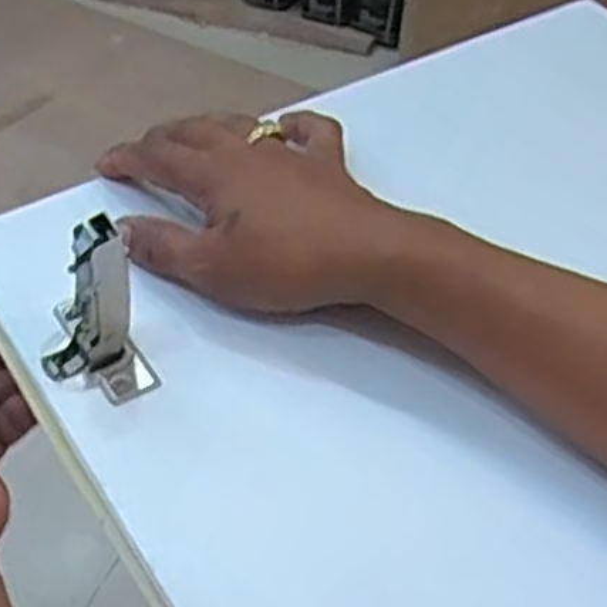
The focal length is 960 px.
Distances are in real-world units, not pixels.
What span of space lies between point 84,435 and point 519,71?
0.357 m

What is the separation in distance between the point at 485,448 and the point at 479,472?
0.012 metres

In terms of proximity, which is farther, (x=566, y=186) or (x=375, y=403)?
(x=566, y=186)

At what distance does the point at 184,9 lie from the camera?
5.509ft

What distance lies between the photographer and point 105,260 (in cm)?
37.5

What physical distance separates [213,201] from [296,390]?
0.091m

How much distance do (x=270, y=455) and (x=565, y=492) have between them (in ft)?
0.393

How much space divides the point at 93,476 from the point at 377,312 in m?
0.136

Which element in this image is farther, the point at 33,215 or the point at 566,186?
the point at 566,186

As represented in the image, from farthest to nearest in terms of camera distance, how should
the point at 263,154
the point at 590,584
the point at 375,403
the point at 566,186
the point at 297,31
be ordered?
the point at 297,31 > the point at 566,186 > the point at 263,154 > the point at 375,403 > the point at 590,584

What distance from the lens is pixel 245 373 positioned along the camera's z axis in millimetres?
415

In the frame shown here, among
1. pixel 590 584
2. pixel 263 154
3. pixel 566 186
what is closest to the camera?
pixel 590 584

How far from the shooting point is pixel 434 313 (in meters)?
0.393

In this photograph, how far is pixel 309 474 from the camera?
0.384 meters

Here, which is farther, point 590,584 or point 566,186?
point 566,186

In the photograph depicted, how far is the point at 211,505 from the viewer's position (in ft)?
1.215

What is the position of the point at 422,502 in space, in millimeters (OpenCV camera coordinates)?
(48, 80, 382)

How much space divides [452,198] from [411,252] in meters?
0.234

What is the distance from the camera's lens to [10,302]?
43.7 cm

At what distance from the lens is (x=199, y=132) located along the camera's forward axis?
1.555 ft

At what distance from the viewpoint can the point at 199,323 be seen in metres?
0.433

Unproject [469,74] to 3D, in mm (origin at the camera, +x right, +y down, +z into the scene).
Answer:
(102, -140, 594)

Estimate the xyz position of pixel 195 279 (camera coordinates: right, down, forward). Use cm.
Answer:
(-4.8, -1.1, 42.6)
